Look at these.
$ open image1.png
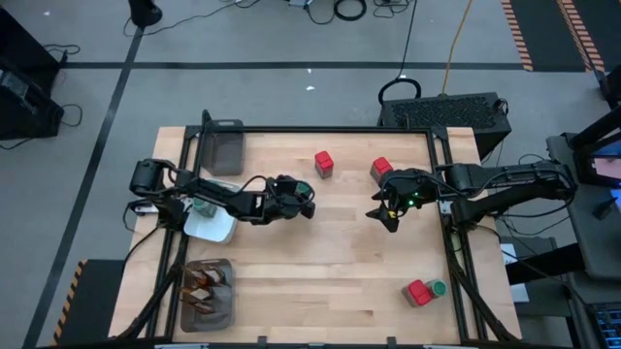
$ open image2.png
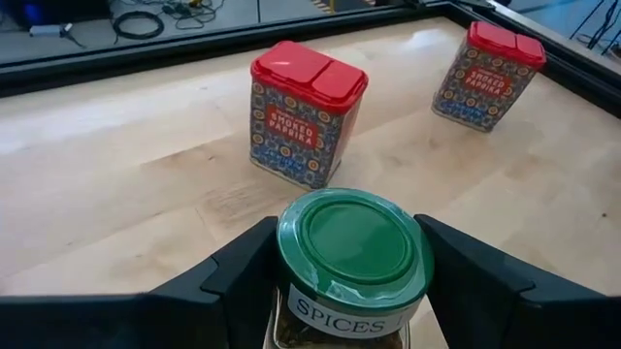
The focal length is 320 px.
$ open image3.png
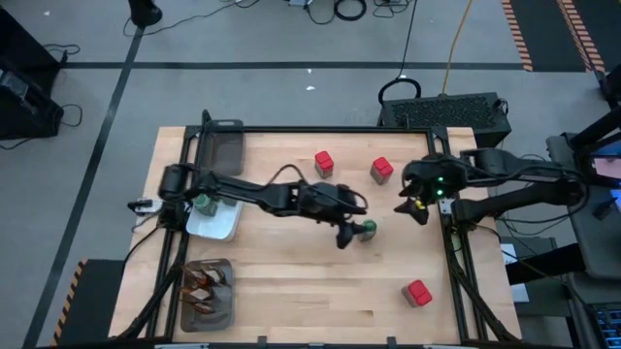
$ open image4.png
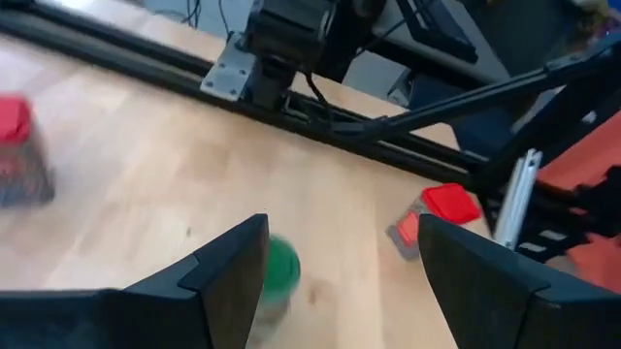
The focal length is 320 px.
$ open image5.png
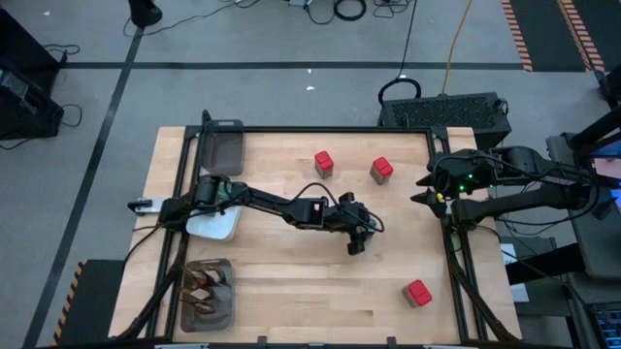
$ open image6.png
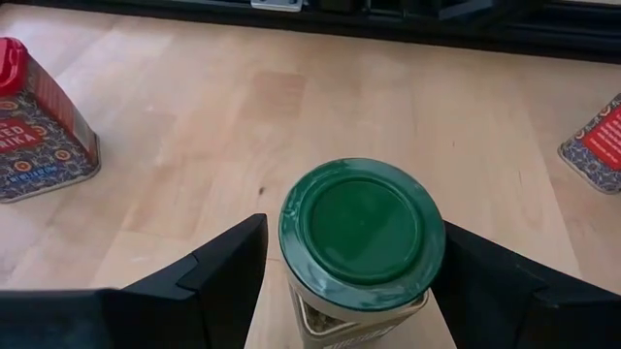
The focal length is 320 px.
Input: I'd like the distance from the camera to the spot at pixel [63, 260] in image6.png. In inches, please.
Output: 7.2 in
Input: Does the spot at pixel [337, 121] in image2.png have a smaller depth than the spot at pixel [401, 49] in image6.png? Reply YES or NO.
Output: YES
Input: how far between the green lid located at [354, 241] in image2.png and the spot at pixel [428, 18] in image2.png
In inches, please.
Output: 20.0 in
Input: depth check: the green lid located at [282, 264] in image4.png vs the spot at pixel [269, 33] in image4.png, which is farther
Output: The spot at pixel [269, 33] in image4.png
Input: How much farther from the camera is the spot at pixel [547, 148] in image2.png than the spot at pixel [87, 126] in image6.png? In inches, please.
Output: 3.8 in
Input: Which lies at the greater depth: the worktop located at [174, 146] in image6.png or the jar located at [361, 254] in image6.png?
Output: The worktop
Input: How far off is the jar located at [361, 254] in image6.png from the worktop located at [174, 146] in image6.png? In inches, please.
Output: 7.7 in
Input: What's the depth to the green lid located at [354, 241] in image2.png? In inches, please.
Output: 3.4 in
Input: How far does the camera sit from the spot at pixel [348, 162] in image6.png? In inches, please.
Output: 3.6 in
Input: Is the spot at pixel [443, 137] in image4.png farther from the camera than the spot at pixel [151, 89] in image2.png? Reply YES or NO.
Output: YES
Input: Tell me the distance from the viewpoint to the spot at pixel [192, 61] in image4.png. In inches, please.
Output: 17.0 in
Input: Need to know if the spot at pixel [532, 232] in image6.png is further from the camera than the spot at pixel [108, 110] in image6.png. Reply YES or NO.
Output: NO
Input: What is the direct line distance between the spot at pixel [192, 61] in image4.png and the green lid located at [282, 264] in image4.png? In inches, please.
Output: 14.1 in
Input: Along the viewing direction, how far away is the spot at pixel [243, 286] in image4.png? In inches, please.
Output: 3.1 in
